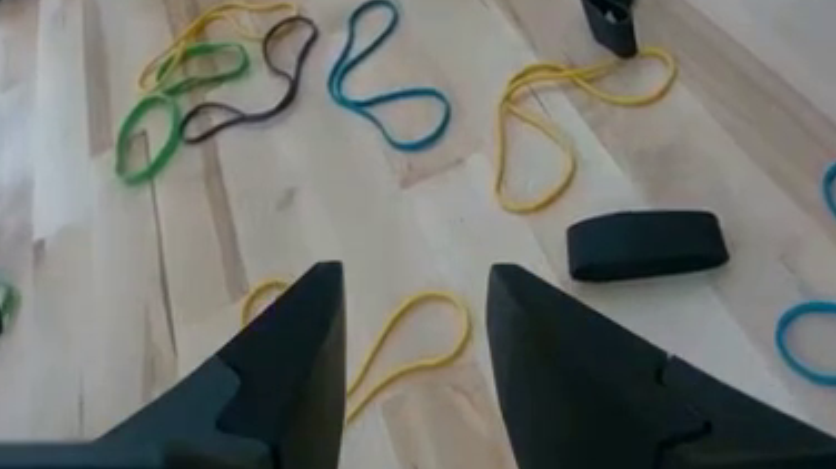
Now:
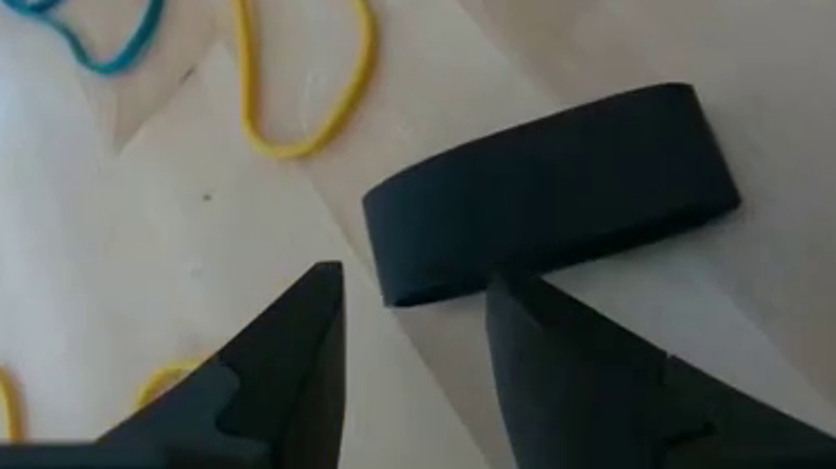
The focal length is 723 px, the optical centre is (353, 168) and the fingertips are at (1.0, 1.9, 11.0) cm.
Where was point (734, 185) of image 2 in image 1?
[727, 252]
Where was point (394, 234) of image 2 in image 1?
[576, 247]
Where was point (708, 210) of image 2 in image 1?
[716, 255]
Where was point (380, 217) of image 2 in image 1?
[571, 238]
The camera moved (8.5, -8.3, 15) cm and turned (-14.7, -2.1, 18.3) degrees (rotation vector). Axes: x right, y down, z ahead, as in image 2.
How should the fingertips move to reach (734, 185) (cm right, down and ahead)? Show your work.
Same point in image 1: (727, 252)
Lens distortion: small
Without the rotation = (727, 252) rotated by (14.7, 2.1, -18.3) degrees = (748, -64)
Disparity in y = -64 − 185 = -249 px
Pixels from centre = -64 − 168 = -232 px
Depth = (focal length × move down − pixels from centre × move ahead) ÷ disparity = (723 × (-8.3) − (-232) × 15) ÷ (-249) = (-6000.9 − (-3480)) ÷ (-249) = -2520.9 ÷ (-249) = 10.1 cm
Right of the camera = (x − centre x) × depth ÷ focal length = (734 − 353) × 10.1 ÷ 723 = 5.3 cm
Down from the camera = (y − centre y) × depth ÷ focal length = (185 − 168) × 10.1 ÷ 723 = 0.2 cm
From the fingertips = (right, down, depth) − fingertips = (5.3, 0.2, 10.1) − (1.0, 1.9, 11.0) = (4.3, -1.7, -0.9) cm
Is that point where the fingertips would close? no
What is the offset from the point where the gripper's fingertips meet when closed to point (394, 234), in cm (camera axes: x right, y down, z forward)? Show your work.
Same point in image 1: (576, 247)
Lens distortion: small
Without the rotation = (576, 247) rotated by (14.7, 2.1, -18.3) degrees = (593, -18)
Disparity in y = -18 − 234 = -252 px
Pixels from centre = -18 − 168 = -186 px
Depth = (focal length × move down − pixels from centre × move ahead) ÷ disparity = (723 × (-8.3) − (-186) × 15) ÷ (-252) = (-6000.9 − (-2790)) ÷ (-252) = -3210.9 ÷ (-252) = 12.7 cm
Right of the camera = (x − centre x) × depth ÷ focal length = (394 − 353) × 12.7 ÷ 723 = 0.7 cm
Down from the camera = (y − centre y) × depth ÷ focal length = (234 − 168) × 12.7 ÷ 723 = 1.2 cm
From the fingertips = (right, down, depth) − fingertips = (0.7, 1.2, 12.7) − (1.0, 1.9, 11.0) = (-0.3, -0.7, 1.7) cm
Is that point where the fingertips would close? no
